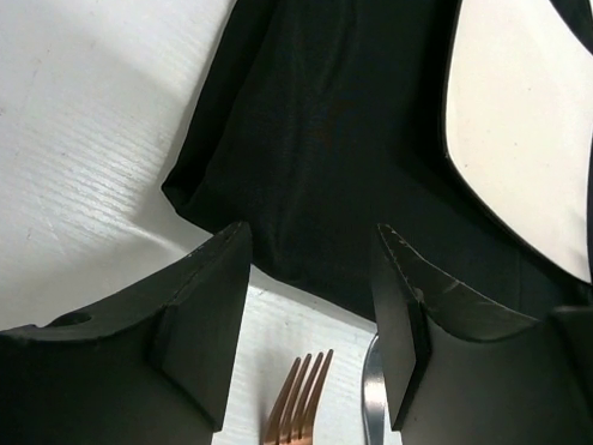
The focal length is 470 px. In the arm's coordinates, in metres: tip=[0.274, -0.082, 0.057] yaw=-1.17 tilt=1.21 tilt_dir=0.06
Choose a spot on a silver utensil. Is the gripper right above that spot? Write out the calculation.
Silver utensil: at (373, 383)
Spot straight below the gripper: (258, 240)
Offset right in the image ~ 0.084 m
Offset up in the image ~ -0.067 m
Image right, in the arm's axes = (cos(yaw), sin(yaw)) = (cos(-1.17), sin(-1.17)) = (0.390, -0.921)
Image up, in the arm's axes = (-sin(yaw), cos(yaw)) = (0.921, 0.390)
Move = offset right * image right + offset up * image up = 0.084 * (0.390, -0.921) + (-0.067) * (0.921, 0.390) = (-0.029, -0.103) m
Target = tip + move = (0.274, -0.082) + (-0.029, -0.103) = (0.245, -0.185) m
Length of the move = sqrt((-0.029)**2 + (-0.103)**2) = 0.107 m
Lined up (within 0.02 m)? 0.107 >= 0.02, so no
